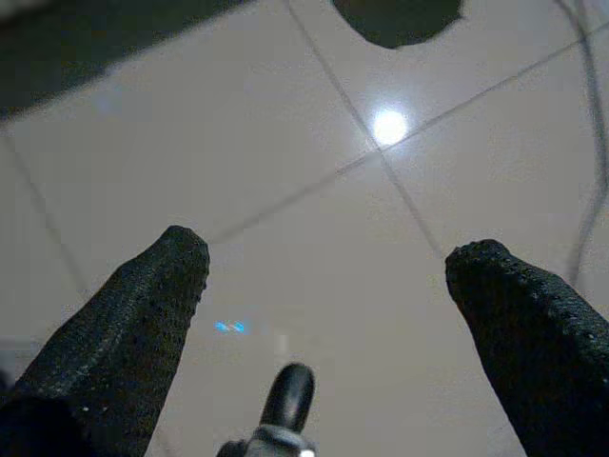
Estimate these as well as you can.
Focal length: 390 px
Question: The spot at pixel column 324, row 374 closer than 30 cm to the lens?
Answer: Nope.

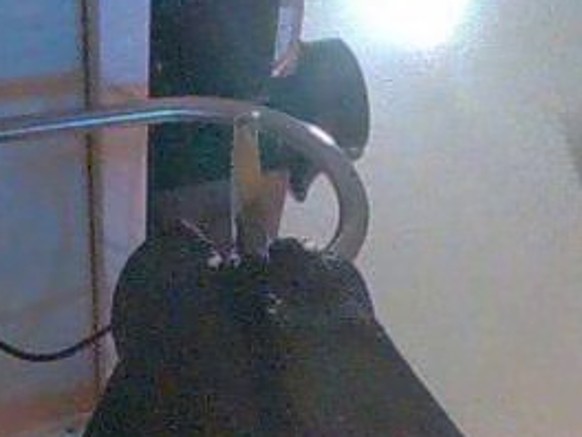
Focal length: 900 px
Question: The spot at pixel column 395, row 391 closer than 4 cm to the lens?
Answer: Nope.

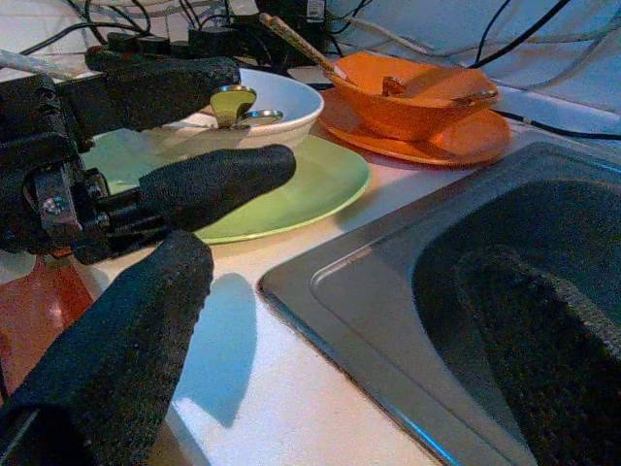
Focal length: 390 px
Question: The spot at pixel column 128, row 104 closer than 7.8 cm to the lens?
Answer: Nope.

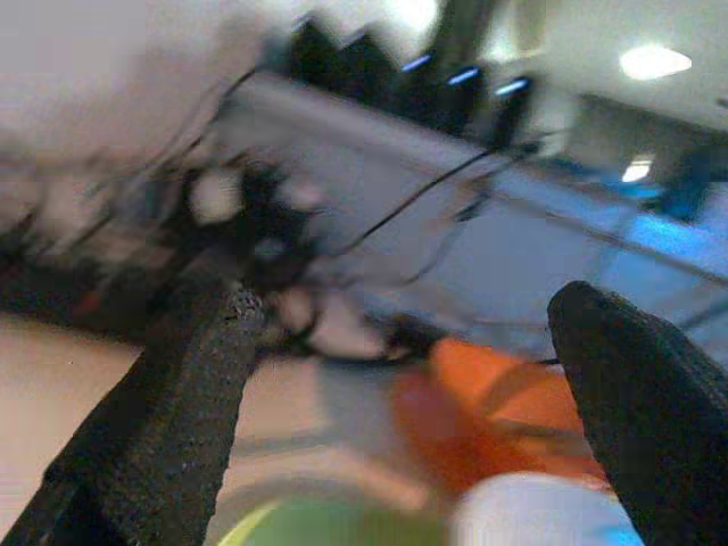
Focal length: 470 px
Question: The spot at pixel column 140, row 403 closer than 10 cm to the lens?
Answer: Yep.

